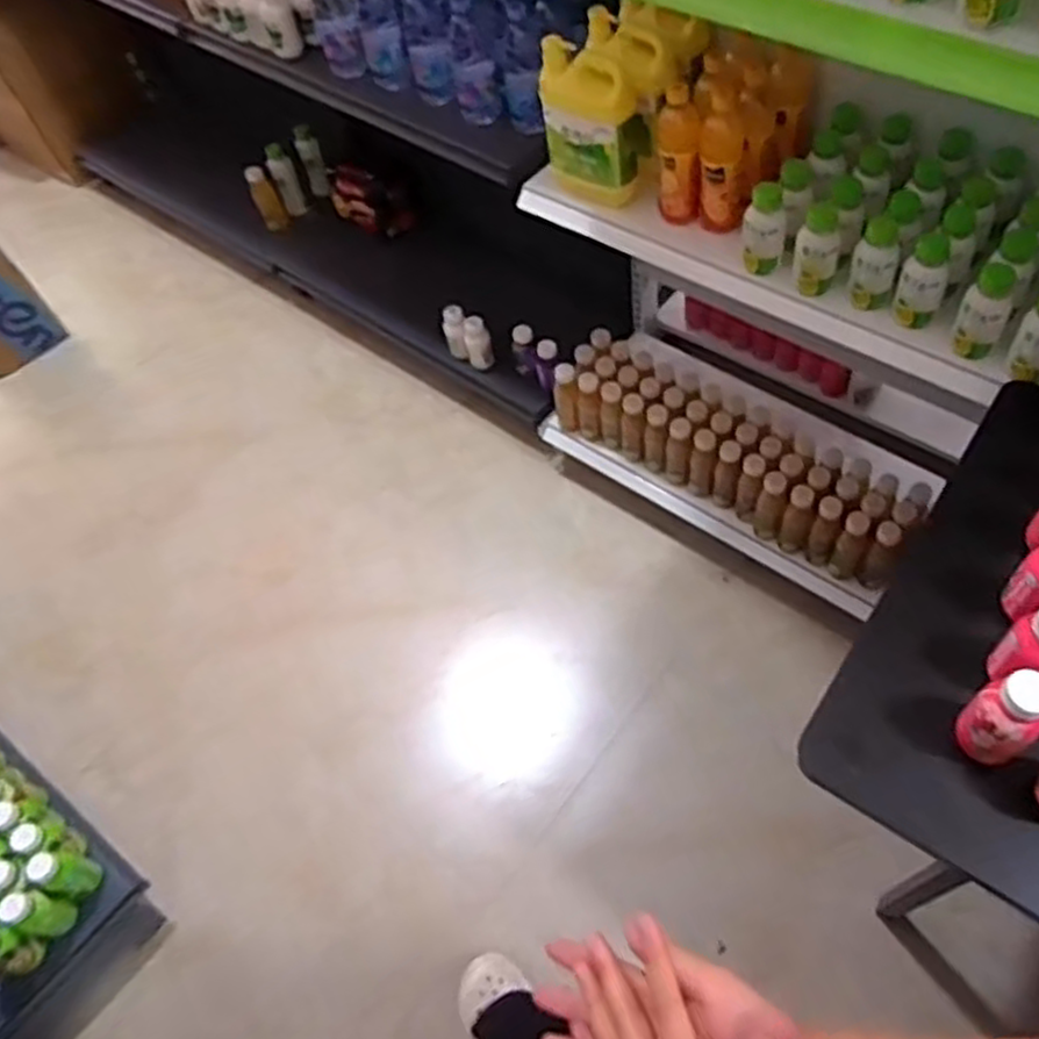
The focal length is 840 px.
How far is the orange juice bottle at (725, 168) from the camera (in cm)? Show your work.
Opposite edges: (722, 86), (722, 233)
True size ≈ 21.4 cm
Size in pixels = 233 − 86 = 147 px
Distance from the camera = focal length × true size ÷ size in pixels = 840 × 21.4 ÷ 147 = 122.3 cm
